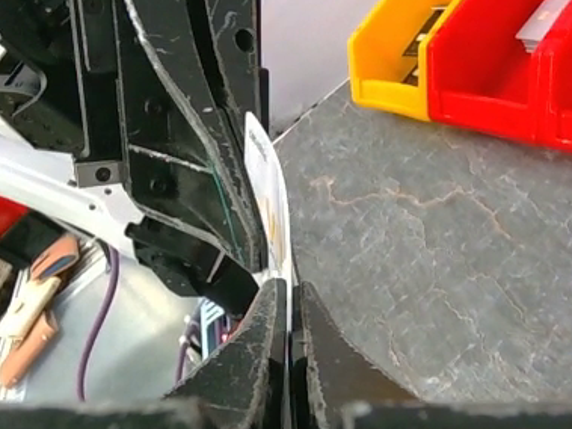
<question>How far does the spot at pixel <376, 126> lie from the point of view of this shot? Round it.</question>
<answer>roughly 63 centimeters</answer>
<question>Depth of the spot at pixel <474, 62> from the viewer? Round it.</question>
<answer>roughly 52 centimeters</answer>
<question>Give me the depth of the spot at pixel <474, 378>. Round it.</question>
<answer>roughly 39 centimeters</answer>
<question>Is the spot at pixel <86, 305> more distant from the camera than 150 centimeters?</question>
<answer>nope</answer>
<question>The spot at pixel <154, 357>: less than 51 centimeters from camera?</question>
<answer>nope</answer>
